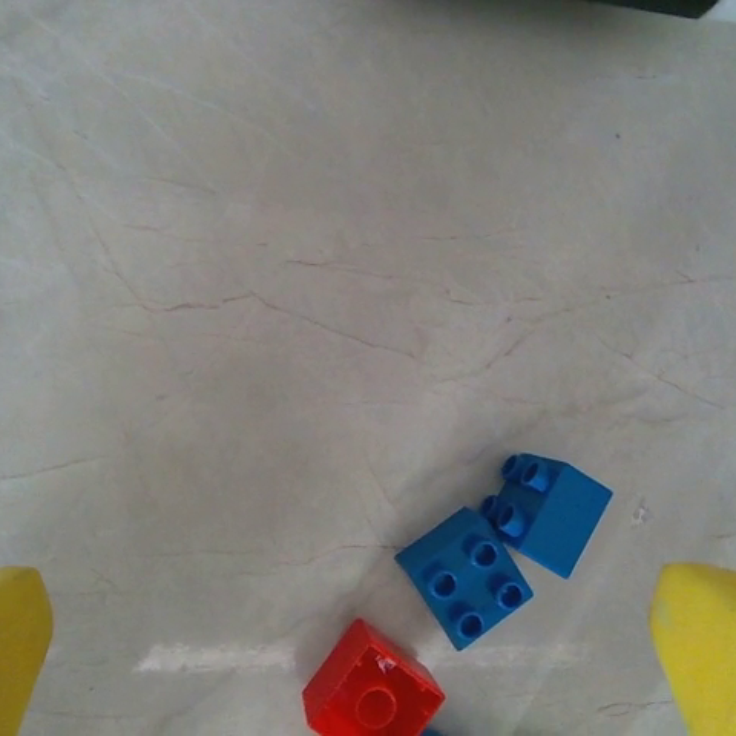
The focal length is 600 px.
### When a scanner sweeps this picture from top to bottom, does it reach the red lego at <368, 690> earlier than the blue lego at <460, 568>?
No.

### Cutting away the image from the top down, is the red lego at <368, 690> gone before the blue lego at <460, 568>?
No.

